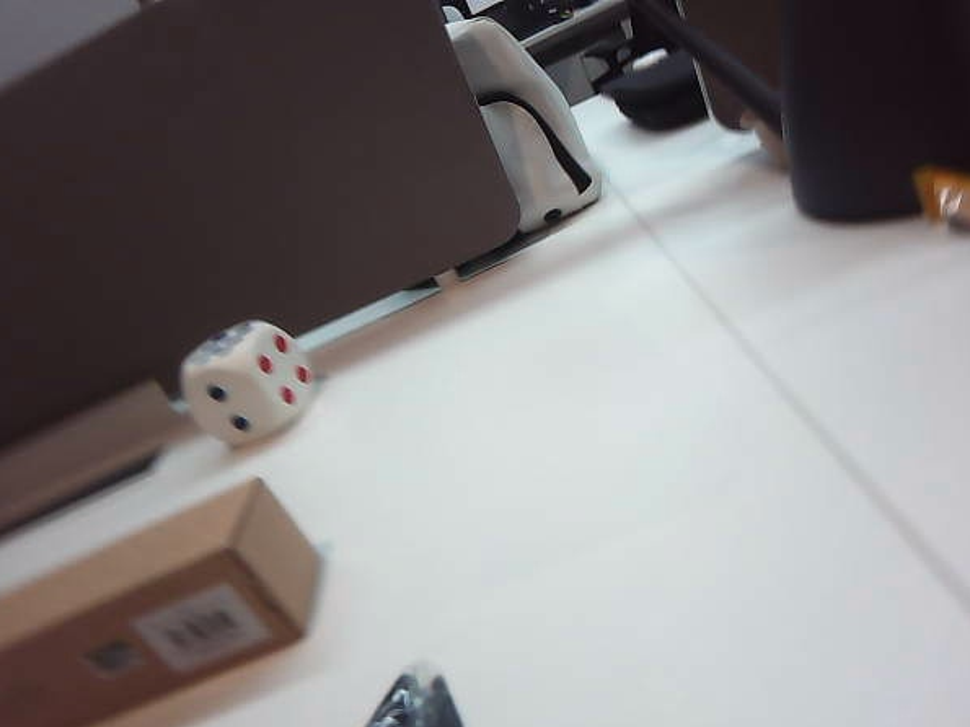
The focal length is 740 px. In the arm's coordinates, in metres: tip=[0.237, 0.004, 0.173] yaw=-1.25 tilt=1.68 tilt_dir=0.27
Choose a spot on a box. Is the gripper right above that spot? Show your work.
Box: pixel (207, 590)
Going straight down, the gripper lands: below the picture
Offset right in the picture ~ -0.198 m
Offset up in the picture ~ 0.224 m
Picture right, in the arm's axes = (cos(yaw), sin(yaw)) = (cos(-1.25), sin(-1.25)) = (0.315, -0.949)
Picture up, in the arm's axes = (-sin(yaw), cos(yaw)) = (0.949, 0.315)
Move = offset right * picture right + offset up * picture up = -0.198 * (0.315, -0.949) + 0.224 * (0.949, 0.315) = (0.150, 0.258) m
Target = tip + move = (0.237, 0.004) + (0.150, 0.258) = (0.387, 0.262) m
Length of the move = sqrt(0.150**2 + 0.258**2) = 0.298 m
Lined up (within 0.02 m)? 0.298 >= 0.02, so no
